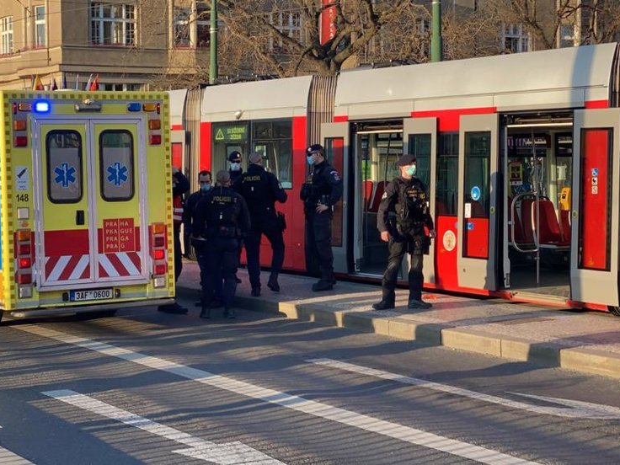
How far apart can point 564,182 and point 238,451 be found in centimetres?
983

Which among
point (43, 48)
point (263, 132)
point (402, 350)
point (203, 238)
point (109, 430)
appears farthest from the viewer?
point (43, 48)

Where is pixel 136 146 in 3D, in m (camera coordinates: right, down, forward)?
(-1.98, -0.99, 12.63)

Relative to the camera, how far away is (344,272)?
53.9 ft

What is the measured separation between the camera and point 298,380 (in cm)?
980

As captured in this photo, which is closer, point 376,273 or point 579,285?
point 579,285

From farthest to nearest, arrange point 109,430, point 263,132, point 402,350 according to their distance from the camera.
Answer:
1. point 263,132
2. point 402,350
3. point 109,430

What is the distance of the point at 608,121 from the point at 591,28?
1511 centimetres

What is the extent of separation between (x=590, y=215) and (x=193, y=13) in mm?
23953

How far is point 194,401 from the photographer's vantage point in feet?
29.2

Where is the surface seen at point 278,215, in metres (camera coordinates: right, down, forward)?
(-0.44, -0.24, 15.47)

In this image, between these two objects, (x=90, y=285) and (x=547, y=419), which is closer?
(x=547, y=419)

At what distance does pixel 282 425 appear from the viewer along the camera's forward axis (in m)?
8.02

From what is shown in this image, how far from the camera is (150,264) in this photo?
503 inches

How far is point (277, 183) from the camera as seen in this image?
15.1 m

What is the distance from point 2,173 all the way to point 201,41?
29440mm

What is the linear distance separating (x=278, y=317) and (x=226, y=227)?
4.57 ft

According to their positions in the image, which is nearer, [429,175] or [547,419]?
[547,419]

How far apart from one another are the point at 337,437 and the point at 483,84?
24.2 feet

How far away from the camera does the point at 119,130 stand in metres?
12.5

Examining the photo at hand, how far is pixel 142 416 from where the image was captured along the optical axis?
27.3 feet

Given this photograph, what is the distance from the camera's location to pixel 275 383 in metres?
9.63

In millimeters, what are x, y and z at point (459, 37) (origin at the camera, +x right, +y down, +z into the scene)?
(3882, -5063, 28793)
